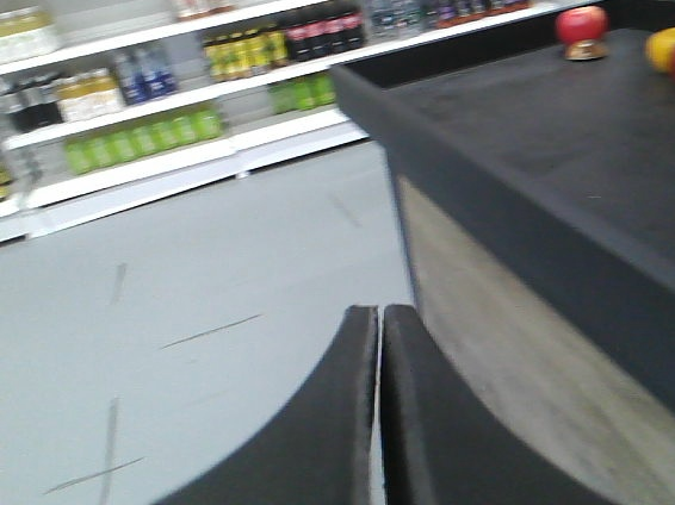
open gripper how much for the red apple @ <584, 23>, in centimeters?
6.7
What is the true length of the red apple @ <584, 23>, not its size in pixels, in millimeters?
105
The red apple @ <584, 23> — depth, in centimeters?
121.6
